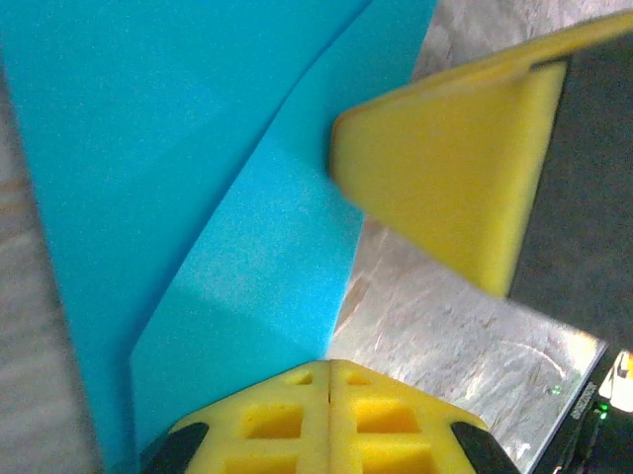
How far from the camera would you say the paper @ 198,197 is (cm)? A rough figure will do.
6 centimetres
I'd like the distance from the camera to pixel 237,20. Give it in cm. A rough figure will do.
6 centimetres
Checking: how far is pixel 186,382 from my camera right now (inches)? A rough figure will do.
3 inches
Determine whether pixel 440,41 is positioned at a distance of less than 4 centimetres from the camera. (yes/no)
no
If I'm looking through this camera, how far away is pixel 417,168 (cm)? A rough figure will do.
6 centimetres
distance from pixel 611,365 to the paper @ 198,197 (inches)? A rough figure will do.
16 inches
